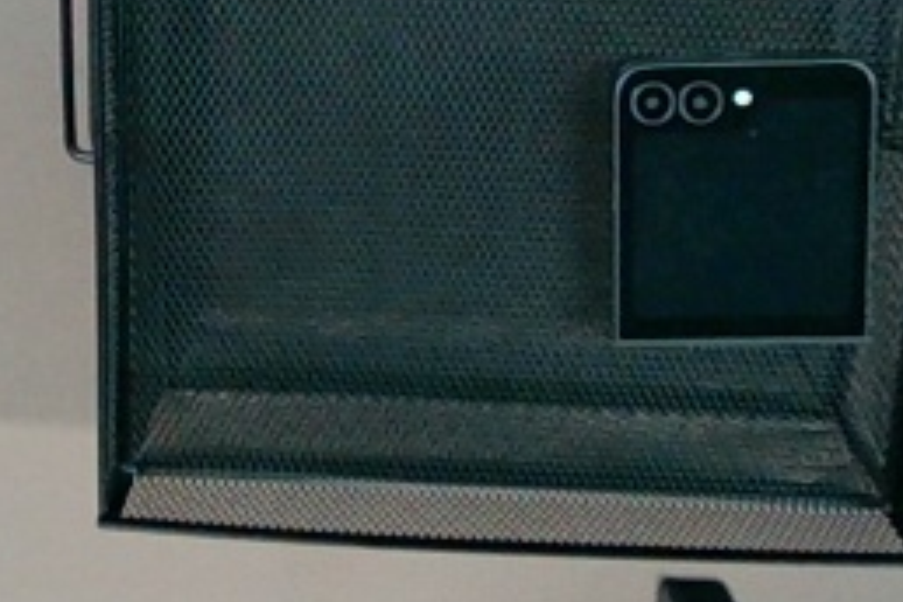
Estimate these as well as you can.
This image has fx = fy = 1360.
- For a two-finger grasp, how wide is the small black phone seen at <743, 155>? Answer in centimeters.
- Best guess: 7.0 cm.
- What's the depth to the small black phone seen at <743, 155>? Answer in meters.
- Maybe 0.376 m.
